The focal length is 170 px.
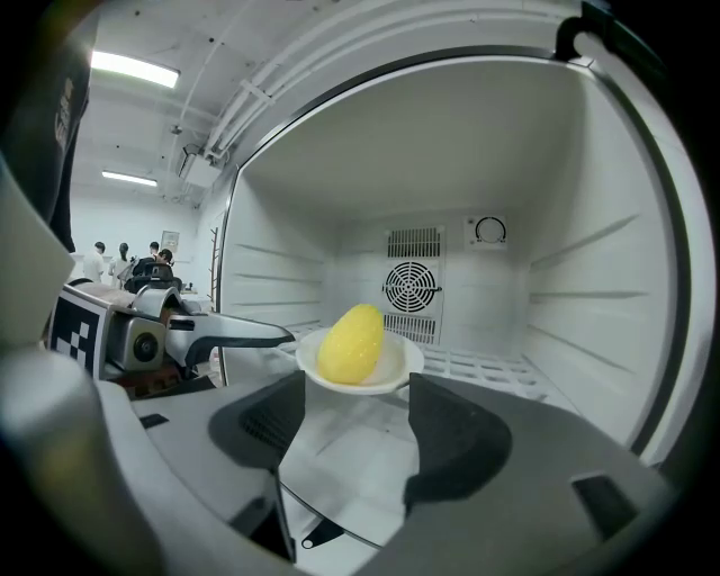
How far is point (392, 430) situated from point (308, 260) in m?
0.343

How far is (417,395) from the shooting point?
0.263 ft

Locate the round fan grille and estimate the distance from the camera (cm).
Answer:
(411, 284), 26.2 cm

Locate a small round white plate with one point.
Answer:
(411,363)

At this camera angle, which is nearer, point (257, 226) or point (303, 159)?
point (303, 159)

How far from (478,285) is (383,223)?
0.625 feet

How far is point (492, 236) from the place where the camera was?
204mm

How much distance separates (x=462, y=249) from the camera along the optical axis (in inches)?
8.97

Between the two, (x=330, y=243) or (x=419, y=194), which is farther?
(x=330, y=243)

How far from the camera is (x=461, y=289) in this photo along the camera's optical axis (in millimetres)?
229

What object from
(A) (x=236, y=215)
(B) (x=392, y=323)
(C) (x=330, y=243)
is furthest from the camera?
(C) (x=330, y=243)

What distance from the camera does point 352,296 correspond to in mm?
330

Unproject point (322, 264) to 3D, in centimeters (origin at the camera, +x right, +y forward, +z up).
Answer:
(-6.5, 34.3, 4.8)

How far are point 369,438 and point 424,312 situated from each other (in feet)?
0.745

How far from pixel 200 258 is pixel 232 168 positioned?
1.956 metres

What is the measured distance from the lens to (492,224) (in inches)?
7.99

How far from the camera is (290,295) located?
0.926 feet

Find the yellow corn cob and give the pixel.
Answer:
[351,344]

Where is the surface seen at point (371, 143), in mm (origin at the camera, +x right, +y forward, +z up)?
(18, 140, 146)

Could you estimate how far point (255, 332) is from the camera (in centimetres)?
12.4
